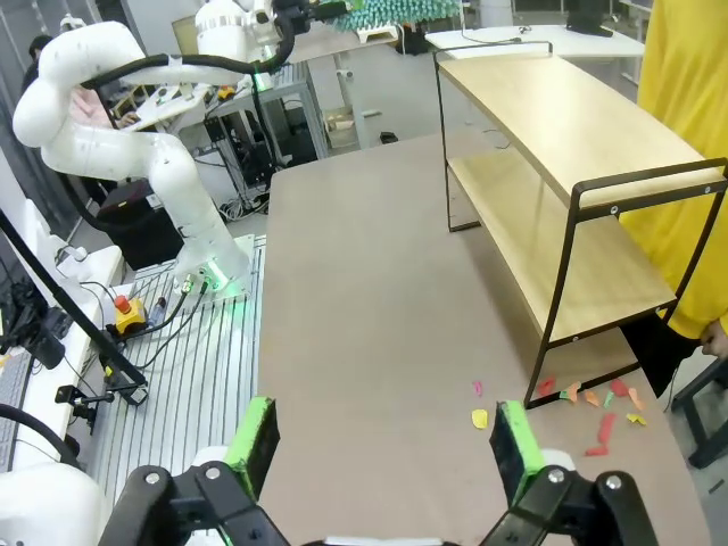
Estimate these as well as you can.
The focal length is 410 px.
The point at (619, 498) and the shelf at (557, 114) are 37.5 centimeters apart.
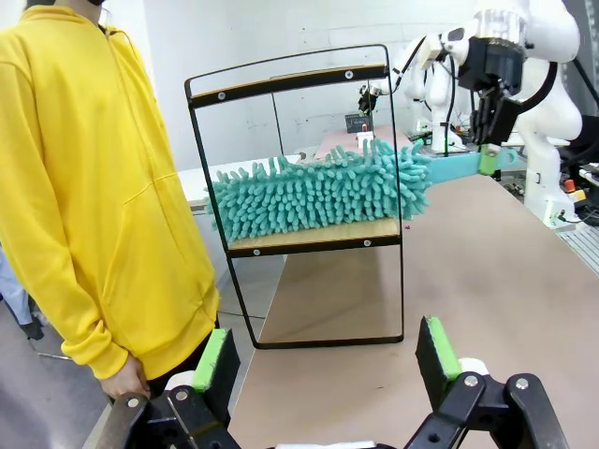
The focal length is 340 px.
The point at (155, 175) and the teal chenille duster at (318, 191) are 37.0 centimeters apart.
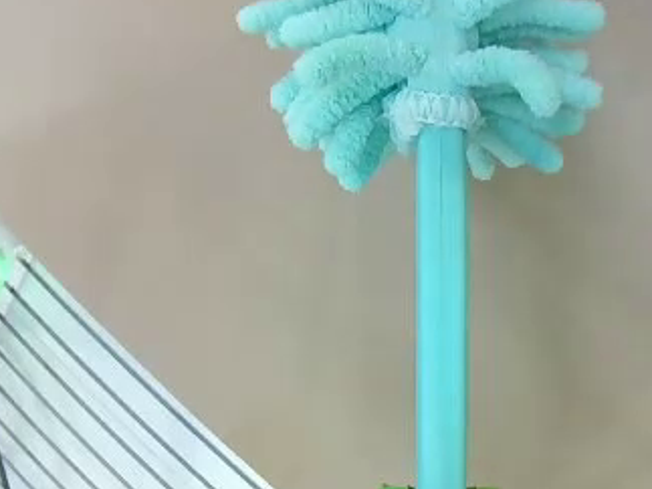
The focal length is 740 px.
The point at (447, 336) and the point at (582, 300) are 20.3 centimeters apart.
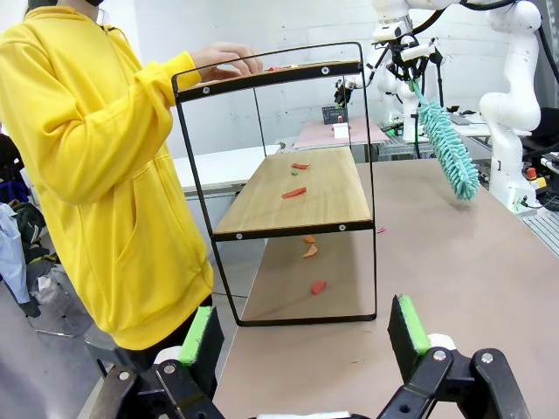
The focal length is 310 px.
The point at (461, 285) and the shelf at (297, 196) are 30.2 centimeters apart.
